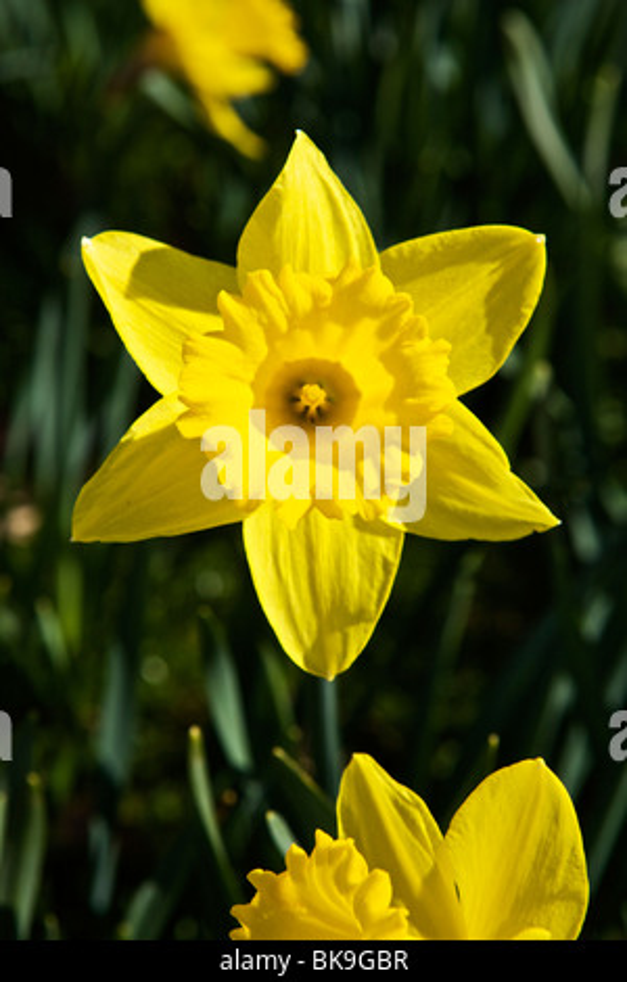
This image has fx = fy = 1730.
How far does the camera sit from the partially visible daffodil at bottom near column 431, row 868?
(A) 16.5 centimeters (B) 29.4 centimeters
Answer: B
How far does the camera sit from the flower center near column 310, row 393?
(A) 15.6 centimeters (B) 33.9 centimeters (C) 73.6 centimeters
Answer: B
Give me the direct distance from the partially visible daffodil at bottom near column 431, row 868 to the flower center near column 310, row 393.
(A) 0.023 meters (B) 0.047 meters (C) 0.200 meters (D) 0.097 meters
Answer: D
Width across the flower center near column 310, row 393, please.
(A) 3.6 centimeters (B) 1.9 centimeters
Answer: B
